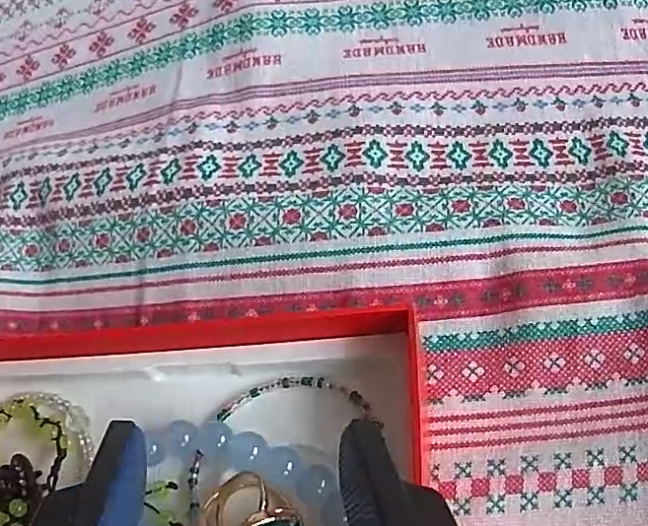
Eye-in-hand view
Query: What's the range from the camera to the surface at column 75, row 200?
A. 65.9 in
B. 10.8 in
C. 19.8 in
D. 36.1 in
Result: B
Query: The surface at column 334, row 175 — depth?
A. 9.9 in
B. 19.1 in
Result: A
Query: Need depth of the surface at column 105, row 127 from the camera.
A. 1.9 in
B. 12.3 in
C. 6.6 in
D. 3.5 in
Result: B
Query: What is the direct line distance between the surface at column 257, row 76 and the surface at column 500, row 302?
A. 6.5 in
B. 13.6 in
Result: A
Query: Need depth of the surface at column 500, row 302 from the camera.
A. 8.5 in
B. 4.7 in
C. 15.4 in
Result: A
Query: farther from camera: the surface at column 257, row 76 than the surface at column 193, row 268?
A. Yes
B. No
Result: A
